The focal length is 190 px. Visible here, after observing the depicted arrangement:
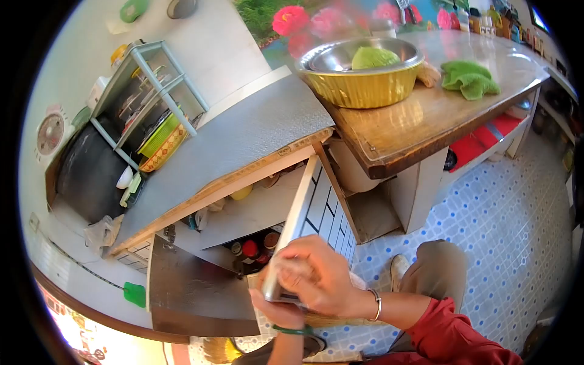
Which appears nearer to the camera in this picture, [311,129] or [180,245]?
[311,129]

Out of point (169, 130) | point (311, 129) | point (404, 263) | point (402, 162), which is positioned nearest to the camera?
point (402, 162)

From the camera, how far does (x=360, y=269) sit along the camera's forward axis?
2.562ft

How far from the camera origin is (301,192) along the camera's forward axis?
1.127 ft

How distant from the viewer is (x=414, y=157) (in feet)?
0.775

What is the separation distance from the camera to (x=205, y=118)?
0.676 m

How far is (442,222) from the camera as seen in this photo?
0.749 meters

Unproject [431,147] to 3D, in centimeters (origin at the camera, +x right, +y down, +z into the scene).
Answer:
(19.2, -5.2, 23.1)

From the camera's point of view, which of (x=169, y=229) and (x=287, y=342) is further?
(x=169, y=229)

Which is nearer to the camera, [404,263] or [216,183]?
[216,183]

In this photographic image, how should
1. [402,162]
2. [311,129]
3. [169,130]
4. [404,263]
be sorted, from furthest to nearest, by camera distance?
1. [404,263]
2. [169,130]
3. [311,129]
4. [402,162]

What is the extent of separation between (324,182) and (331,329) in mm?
715

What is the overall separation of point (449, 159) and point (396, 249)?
49.2 centimetres

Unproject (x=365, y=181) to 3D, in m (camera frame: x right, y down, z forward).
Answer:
(0.216, -0.003, 0.627)

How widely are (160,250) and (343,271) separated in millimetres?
613

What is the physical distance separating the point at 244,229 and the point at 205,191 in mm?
396

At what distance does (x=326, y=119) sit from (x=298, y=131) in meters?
0.055

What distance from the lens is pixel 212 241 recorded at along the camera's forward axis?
702mm

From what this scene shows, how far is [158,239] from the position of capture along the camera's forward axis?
493 mm

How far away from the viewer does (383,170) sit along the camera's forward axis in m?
0.242

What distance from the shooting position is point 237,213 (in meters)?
0.754

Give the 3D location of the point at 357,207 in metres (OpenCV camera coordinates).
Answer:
(0.297, 0.145, 1.012)

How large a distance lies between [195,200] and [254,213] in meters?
0.389
